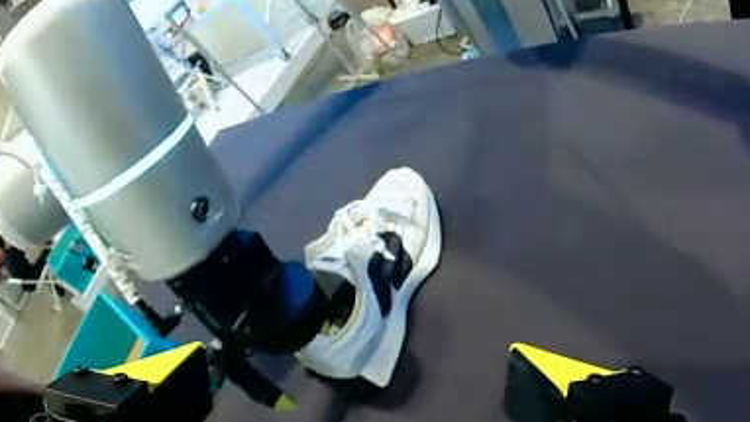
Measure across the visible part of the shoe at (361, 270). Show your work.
True span: about 13.2 cm
Endpoints: (306, 248), (413, 292)
Apparent span = sqrt((413 - 306)^2 + (292 - 248)^2) = 116 px
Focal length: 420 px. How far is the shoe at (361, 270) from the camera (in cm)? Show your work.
Distance = focal length * true span / apparent span = 420 * 13.2 / 116 = 47.8 cm
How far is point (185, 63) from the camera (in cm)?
365.4
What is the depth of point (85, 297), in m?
1.38
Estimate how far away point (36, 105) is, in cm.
18.0
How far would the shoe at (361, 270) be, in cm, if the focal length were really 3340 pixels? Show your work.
Distance = focal length * true span / apparent span = 3340 * 13.2 / 116 = 380.1 cm
